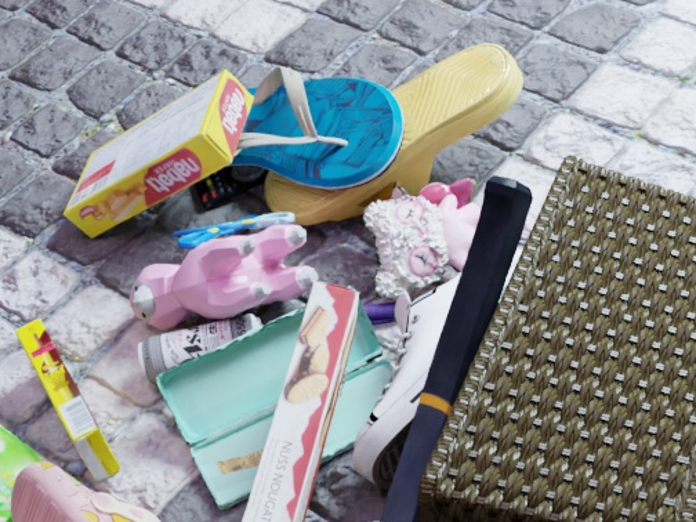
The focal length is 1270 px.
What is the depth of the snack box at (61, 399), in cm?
108.0
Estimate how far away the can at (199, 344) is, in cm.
109.7
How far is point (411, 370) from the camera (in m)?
0.969
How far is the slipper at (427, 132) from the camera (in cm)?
117.9
